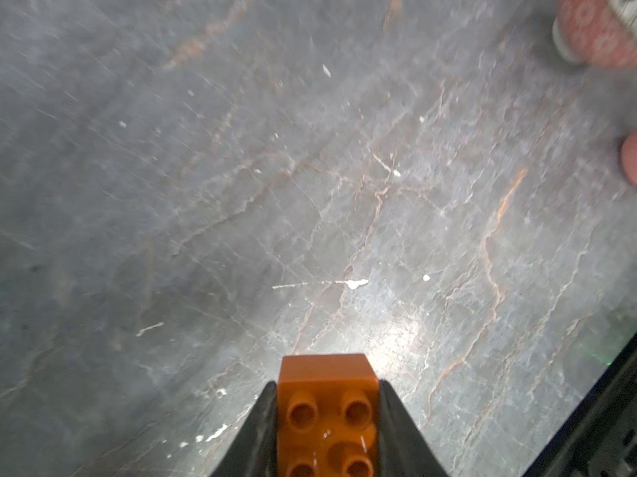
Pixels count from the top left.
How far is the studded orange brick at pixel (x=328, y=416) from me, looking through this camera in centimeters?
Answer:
About 8.2 cm.
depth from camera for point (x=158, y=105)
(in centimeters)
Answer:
About 18.1 cm.
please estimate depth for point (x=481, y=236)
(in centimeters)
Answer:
About 21.0 cm.
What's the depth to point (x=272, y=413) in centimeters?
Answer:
About 7.8 cm.
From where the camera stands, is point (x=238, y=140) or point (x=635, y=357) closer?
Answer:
Point (x=238, y=140).
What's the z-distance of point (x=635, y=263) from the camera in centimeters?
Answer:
About 23.3 cm.
